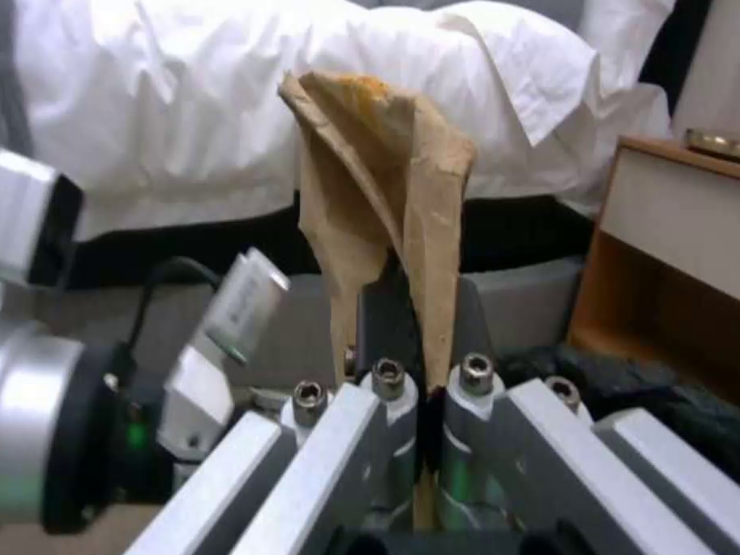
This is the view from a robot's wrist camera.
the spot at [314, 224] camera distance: 14.5 centimeters
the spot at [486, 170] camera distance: 76.1 centimeters
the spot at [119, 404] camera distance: 17.3 centimeters
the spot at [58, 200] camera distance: 18.1 centimeters
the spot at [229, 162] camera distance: 59.8 centimeters
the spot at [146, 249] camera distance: 62.0 centimeters
